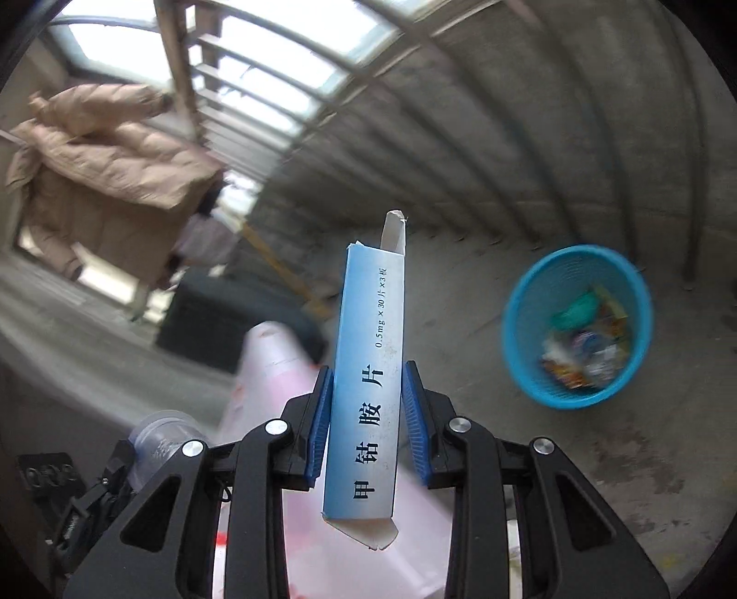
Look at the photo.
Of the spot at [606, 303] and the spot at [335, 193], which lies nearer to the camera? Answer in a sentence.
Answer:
The closer one is the spot at [606, 303].
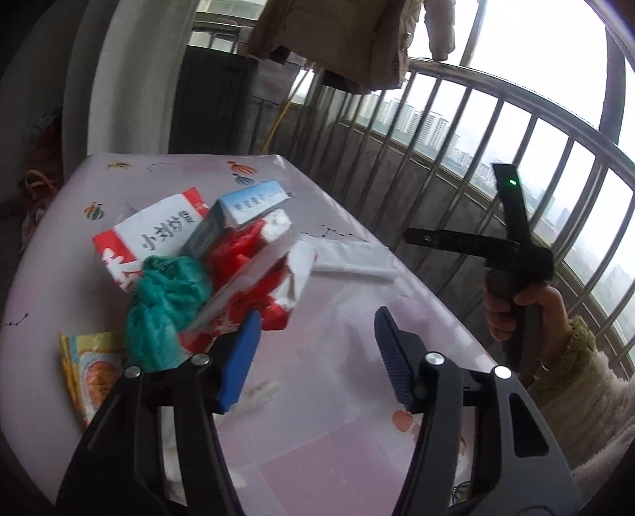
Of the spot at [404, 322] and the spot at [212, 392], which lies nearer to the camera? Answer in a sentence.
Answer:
The closer one is the spot at [212, 392].
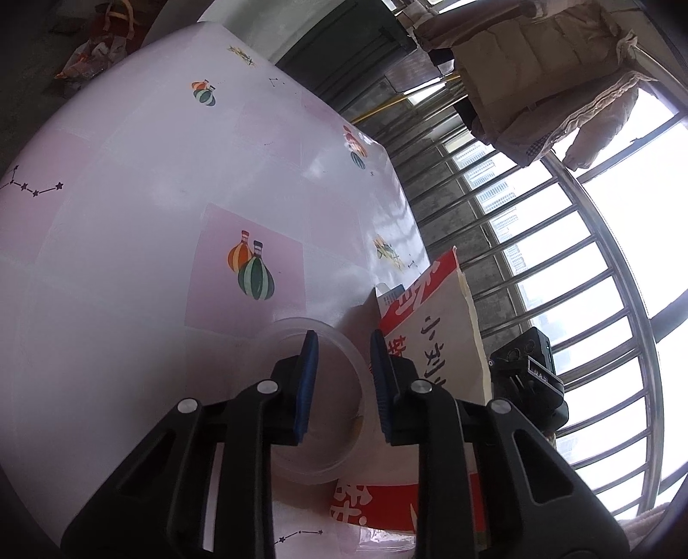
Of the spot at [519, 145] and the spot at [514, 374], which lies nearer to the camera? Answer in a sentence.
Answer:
The closer one is the spot at [514, 374].
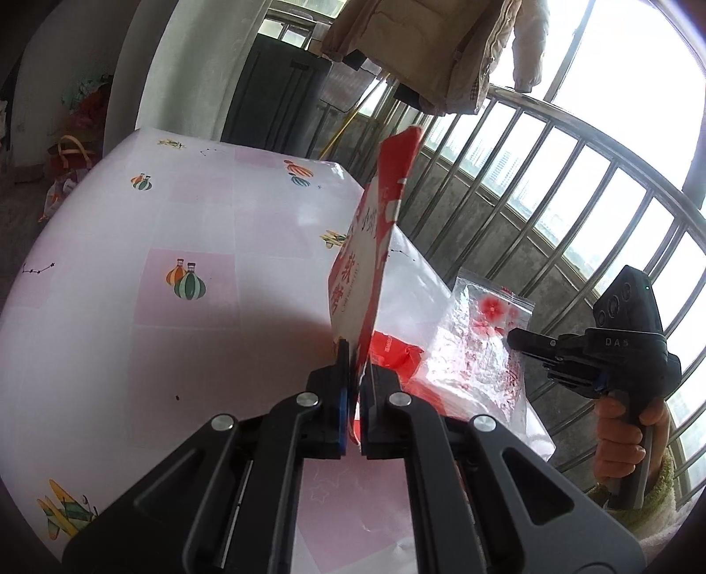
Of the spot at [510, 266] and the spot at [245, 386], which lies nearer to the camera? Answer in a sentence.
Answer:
The closer one is the spot at [245, 386].
